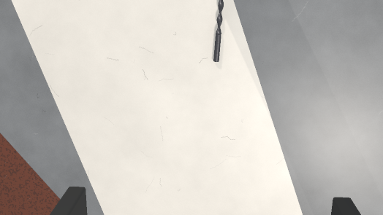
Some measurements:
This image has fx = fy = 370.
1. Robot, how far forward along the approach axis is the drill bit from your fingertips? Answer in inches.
10.3 in
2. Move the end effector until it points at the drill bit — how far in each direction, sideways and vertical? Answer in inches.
Right by 0.3 in, up by 0.5 in
